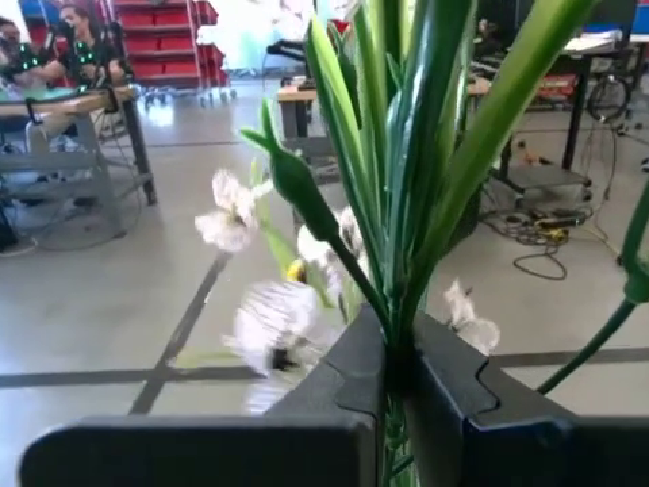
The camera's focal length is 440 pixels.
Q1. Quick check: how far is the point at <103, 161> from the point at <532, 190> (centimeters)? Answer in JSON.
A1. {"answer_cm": 283}

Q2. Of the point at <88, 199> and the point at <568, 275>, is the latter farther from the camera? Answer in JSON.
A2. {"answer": false}

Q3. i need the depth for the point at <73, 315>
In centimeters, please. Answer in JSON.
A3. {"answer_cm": 219}

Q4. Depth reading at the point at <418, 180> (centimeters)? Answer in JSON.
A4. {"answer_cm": 9}

